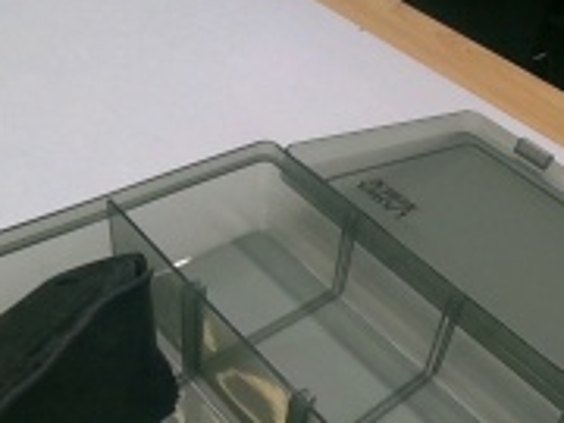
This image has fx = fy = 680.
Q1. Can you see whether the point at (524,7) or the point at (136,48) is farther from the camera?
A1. The point at (524,7).

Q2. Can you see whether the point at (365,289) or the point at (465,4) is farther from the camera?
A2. The point at (465,4).

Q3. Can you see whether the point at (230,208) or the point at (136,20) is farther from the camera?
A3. The point at (136,20).

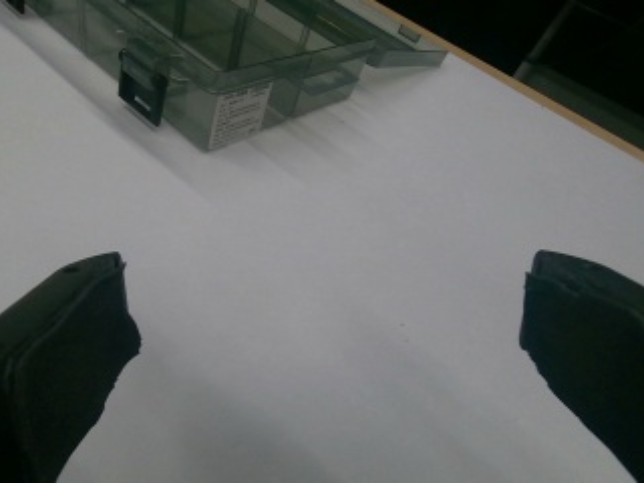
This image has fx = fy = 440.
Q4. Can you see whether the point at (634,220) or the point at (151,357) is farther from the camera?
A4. The point at (634,220).

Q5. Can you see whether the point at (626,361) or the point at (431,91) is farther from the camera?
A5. The point at (431,91).

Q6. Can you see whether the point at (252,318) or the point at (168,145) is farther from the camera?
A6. The point at (168,145).

